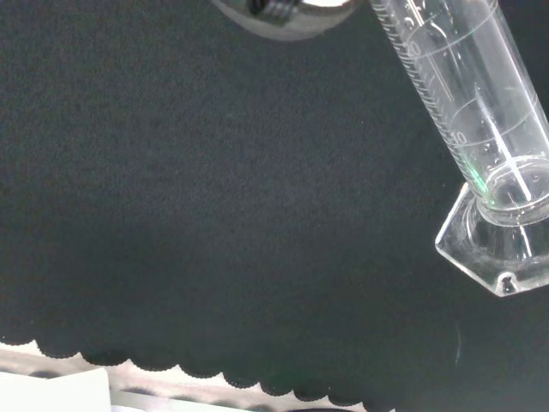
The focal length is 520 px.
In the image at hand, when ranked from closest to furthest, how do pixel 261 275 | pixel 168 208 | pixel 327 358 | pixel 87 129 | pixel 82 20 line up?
pixel 82 20 → pixel 87 129 → pixel 168 208 → pixel 261 275 → pixel 327 358

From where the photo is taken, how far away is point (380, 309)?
41.8 cm

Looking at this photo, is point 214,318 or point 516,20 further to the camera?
point 214,318

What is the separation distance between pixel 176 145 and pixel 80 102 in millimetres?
58

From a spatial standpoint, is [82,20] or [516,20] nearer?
[82,20]

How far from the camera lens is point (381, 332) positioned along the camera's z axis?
43.2 centimetres

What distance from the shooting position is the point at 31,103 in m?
0.290

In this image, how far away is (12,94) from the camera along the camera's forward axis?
0.286 m

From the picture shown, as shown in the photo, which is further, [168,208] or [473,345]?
[473,345]

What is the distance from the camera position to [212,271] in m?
0.370

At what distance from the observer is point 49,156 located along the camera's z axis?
307 millimetres

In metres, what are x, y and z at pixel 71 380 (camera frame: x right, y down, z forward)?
(-0.150, 0.128, 0.387)

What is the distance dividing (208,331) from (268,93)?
0.189 metres

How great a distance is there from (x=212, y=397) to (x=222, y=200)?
18.6 cm

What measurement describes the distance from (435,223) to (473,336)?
0.133m

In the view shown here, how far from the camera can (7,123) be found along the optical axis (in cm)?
29.3

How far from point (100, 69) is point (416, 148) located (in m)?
0.201

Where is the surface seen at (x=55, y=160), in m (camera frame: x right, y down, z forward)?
(-0.130, -0.027, 0.309)

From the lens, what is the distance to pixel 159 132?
31.2 centimetres

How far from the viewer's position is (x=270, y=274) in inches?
14.98

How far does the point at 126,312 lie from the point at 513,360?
344 mm

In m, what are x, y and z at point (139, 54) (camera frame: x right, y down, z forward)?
(-0.075, -0.083, 0.287)

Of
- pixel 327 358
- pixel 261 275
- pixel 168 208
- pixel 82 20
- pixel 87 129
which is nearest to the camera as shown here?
pixel 82 20
